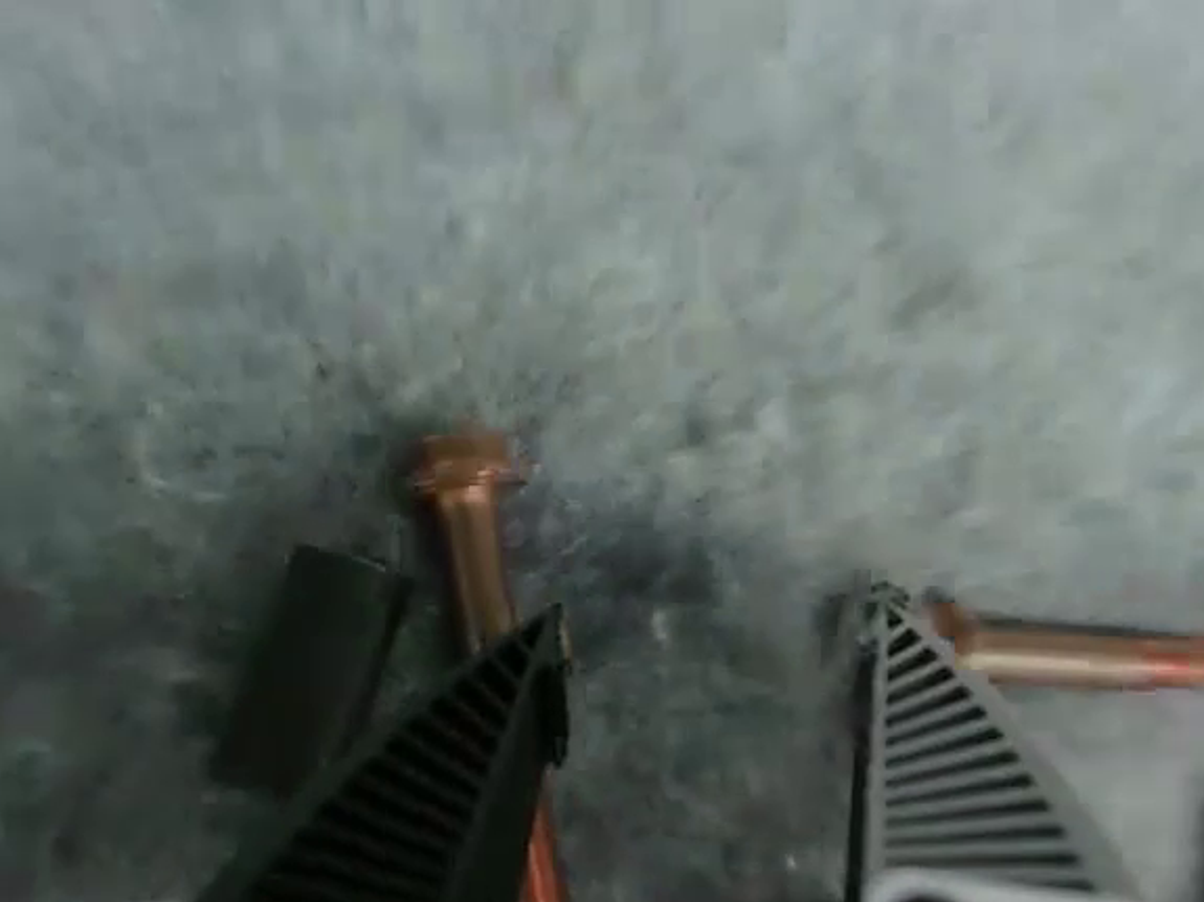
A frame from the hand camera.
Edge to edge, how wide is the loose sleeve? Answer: 18 mm.
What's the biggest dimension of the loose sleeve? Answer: 33 mm.
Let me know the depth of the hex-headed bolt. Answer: 139 mm.
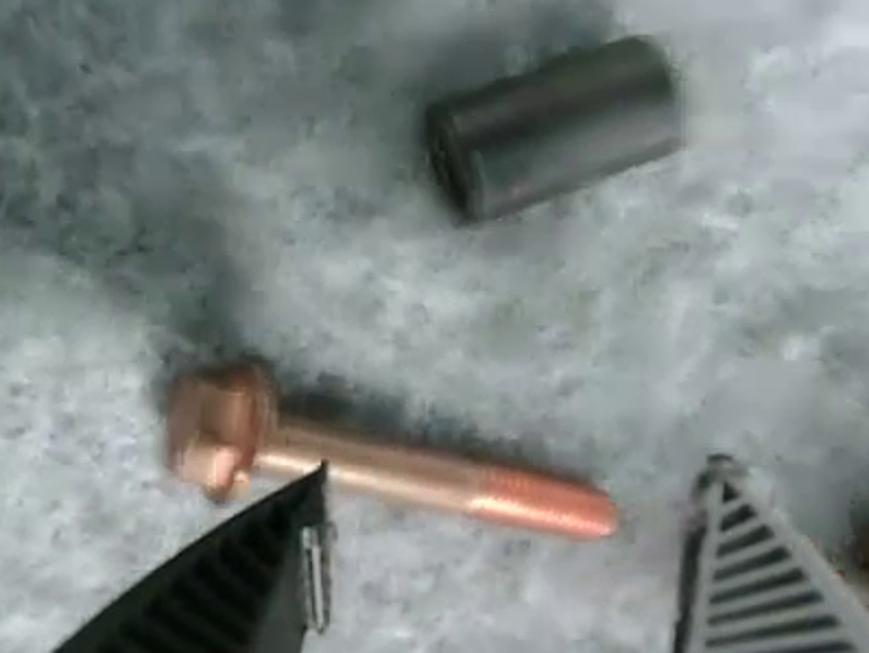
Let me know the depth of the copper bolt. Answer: 146 mm.
